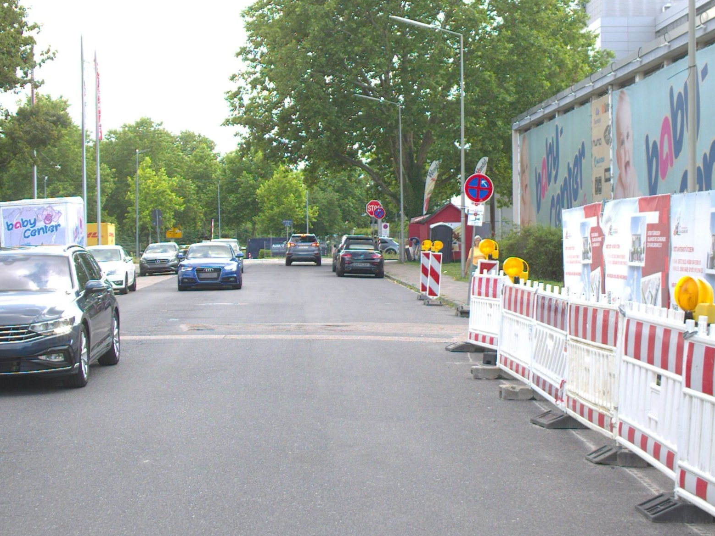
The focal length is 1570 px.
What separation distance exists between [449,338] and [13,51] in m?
43.4

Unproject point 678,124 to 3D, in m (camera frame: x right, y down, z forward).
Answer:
(9.66, -4.28, 47.41)

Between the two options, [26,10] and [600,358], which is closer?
[600,358]

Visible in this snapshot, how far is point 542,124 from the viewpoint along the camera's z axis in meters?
74.0

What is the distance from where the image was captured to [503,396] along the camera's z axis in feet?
51.9

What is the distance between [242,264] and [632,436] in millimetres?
35715

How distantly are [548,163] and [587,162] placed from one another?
10.2 metres

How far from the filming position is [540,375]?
1547 centimetres

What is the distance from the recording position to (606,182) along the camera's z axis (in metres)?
58.8

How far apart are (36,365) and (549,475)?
268 inches

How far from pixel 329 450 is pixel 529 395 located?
4.12m

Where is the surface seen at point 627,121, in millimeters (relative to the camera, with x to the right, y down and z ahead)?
(9403, -5081, 55012)

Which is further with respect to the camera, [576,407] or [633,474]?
[576,407]

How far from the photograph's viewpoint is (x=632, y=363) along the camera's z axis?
11.0 meters

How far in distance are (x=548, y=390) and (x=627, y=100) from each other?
41177 mm

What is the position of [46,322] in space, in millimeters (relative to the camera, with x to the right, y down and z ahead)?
(-3075, 533, 15508)

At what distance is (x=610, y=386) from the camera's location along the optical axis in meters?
11.6

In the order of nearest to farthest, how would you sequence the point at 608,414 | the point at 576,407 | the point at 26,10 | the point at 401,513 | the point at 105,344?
the point at 401,513, the point at 608,414, the point at 576,407, the point at 105,344, the point at 26,10

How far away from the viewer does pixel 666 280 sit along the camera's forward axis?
17.7 meters

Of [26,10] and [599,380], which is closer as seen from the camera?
[599,380]

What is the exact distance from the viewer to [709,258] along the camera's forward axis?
625 inches

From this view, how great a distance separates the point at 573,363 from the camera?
13.6 metres

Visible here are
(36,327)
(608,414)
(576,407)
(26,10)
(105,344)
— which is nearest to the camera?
(608,414)
